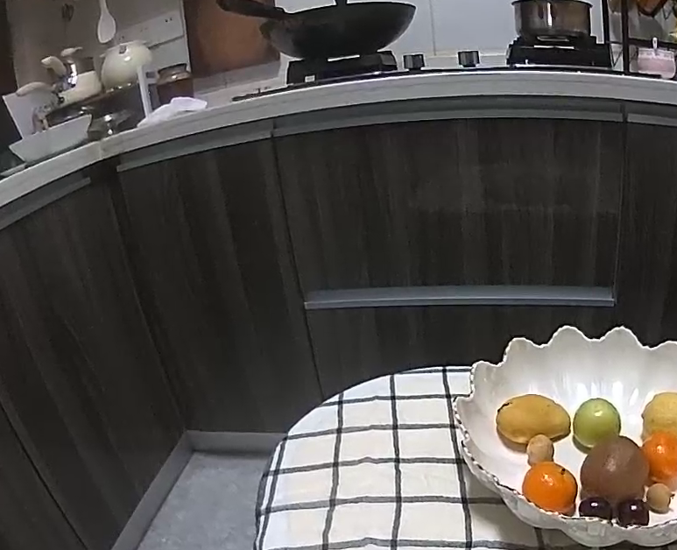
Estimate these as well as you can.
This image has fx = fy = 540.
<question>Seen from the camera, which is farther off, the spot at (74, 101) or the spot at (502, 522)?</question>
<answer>spot at (74, 101)</answer>
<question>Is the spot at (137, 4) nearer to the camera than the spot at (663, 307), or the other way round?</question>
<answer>spot at (663, 307)</answer>
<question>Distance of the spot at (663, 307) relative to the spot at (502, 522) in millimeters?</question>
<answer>685</answer>
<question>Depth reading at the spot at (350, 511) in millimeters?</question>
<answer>449</answer>
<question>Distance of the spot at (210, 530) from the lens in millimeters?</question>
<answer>1084</answer>
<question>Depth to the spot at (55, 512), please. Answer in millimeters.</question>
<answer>823</answer>
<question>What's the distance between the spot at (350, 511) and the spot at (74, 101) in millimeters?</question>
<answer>1473</answer>
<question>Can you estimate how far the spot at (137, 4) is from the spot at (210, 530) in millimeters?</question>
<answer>1490</answer>
